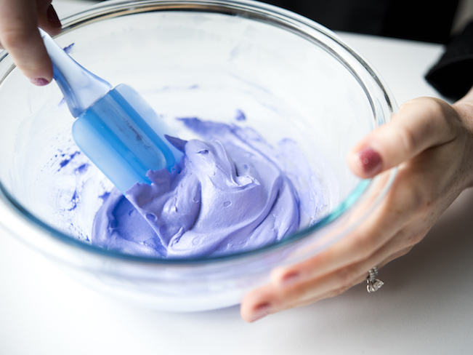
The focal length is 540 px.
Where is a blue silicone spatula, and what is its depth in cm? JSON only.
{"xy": [112, 122], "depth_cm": 36.0}
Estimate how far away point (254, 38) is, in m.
0.420
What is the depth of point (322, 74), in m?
0.399
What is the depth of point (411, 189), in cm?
30.7
